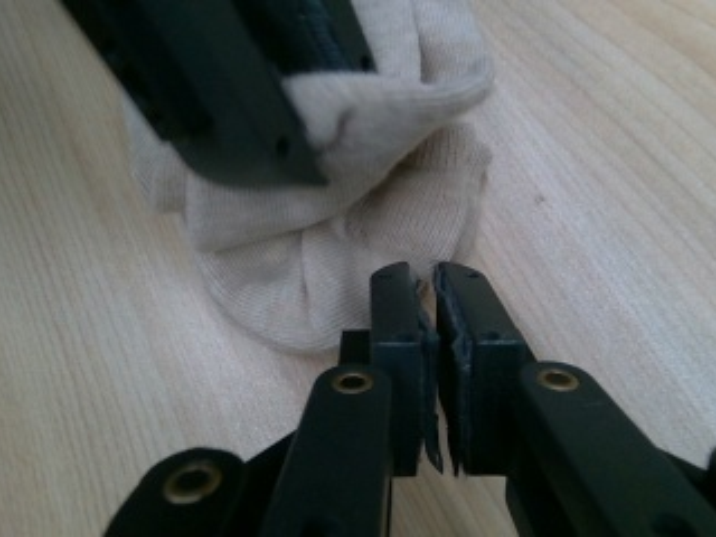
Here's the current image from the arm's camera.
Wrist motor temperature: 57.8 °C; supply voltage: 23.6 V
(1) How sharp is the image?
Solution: Slightly soft and grainy
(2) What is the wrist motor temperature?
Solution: The wrist motor temperature is 57.8 °C.
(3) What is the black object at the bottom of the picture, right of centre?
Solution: It is a robot gripper with two jaws.
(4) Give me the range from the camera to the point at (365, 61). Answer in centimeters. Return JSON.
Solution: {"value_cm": 8.7}
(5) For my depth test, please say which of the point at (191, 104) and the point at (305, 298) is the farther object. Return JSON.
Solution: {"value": "point at (305, 298)"}
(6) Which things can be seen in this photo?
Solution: Black grippers, bunched beige fabric, a wood-grain surface
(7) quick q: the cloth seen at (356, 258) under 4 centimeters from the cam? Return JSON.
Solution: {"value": false}
